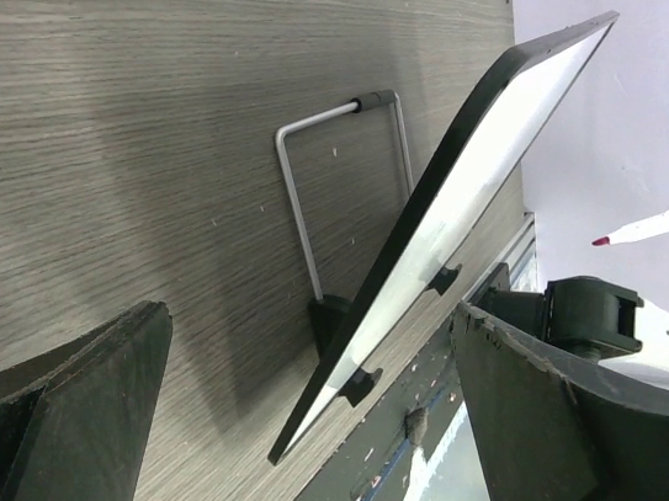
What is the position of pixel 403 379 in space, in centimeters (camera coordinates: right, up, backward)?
(5.8, -10.9, -40.9)

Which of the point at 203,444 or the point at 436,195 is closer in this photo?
the point at 436,195

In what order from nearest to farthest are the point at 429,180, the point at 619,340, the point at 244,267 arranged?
the point at 429,180 → the point at 244,267 → the point at 619,340

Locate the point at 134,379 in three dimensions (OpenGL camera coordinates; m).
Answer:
(-0.049, -0.032, -0.117)

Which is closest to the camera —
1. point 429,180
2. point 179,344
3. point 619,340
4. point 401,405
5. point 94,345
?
point 94,345

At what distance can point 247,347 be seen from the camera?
0.247m

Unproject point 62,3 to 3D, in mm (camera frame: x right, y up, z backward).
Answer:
(-96, 87, -166)

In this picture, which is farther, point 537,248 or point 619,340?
point 537,248

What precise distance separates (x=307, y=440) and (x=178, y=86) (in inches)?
8.39

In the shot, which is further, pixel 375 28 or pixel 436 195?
pixel 375 28

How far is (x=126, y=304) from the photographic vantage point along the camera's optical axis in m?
0.189

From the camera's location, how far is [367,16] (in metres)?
0.344

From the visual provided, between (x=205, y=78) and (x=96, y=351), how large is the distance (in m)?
0.158

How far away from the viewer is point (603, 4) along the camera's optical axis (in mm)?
660

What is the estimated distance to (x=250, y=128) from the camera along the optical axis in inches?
9.71

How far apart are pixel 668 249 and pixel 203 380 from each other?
74.7 centimetres

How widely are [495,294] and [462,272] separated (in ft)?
0.226

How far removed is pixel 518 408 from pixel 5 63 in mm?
179

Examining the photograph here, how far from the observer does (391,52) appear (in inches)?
14.72

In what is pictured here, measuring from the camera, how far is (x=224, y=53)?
231 millimetres

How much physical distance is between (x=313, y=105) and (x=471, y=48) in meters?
0.322

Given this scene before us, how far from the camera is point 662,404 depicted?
0.070m

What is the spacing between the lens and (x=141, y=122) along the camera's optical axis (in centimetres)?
19.3
